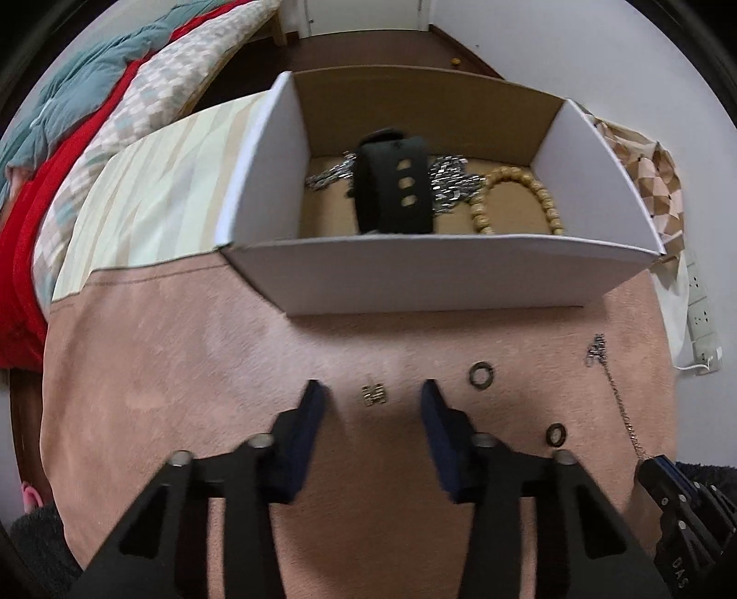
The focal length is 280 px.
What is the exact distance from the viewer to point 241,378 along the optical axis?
0.432 ft

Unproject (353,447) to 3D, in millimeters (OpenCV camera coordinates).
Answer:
(-8, 63, 122)

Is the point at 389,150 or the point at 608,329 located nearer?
the point at 389,150

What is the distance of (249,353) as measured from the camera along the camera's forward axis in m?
0.14

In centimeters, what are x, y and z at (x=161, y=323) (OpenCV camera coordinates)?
(-12.9, 0.7, 14.0)

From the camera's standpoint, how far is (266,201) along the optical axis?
10.2cm

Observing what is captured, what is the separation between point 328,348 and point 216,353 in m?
0.06

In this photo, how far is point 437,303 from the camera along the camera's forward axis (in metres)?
0.13

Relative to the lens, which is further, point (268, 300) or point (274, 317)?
point (274, 317)

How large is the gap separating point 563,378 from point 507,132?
16.2 centimetres

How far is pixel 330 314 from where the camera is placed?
141mm

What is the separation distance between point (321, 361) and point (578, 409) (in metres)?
0.15

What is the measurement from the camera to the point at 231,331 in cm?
13.9

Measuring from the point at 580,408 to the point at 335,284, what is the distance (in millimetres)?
150

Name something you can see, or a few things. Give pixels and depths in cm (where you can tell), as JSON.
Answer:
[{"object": "white box", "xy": [438, 277], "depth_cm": 9.9}, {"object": "wooden bead bracelet", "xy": [521, 198]}, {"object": "black strap", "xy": [396, 184], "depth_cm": 8.0}]

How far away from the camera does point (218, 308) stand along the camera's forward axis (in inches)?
5.64

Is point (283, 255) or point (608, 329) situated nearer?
point (283, 255)

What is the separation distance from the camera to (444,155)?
0.17 meters
